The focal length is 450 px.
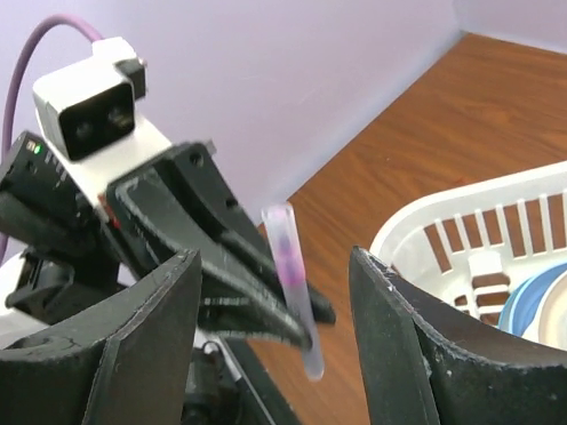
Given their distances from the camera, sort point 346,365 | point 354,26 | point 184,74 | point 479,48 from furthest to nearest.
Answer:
point 479,48
point 354,26
point 184,74
point 346,365

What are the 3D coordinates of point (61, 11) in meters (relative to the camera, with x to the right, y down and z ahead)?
(-0.283, -0.255, 0.557)

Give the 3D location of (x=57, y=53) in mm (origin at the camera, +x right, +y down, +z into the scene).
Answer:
(-296, -209, 576)

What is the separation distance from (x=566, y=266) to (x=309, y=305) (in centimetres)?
38.4

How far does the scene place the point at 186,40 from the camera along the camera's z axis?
2.142 ft

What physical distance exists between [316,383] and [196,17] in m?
0.54

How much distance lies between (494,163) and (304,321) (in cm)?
57.5

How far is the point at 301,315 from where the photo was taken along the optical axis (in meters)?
0.21

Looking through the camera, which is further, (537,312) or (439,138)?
(439,138)

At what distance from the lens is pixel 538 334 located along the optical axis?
0.44 metres

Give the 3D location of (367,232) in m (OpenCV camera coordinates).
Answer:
(0.133, 0.032, 0.719)

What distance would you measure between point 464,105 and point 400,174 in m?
0.17

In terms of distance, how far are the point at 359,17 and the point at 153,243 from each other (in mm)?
684

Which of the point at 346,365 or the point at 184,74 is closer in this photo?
the point at 346,365

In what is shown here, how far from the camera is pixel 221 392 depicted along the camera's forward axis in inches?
23.13

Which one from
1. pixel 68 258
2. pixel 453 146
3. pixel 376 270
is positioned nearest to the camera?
pixel 376 270

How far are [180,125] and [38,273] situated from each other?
0.42 meters

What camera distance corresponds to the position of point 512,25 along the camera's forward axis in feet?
2.61

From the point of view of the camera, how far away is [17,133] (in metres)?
0.59

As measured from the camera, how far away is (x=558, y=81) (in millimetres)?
713

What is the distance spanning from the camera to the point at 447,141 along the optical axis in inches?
29.58

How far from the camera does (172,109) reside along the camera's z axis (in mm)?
691

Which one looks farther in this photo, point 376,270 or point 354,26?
point 354,26
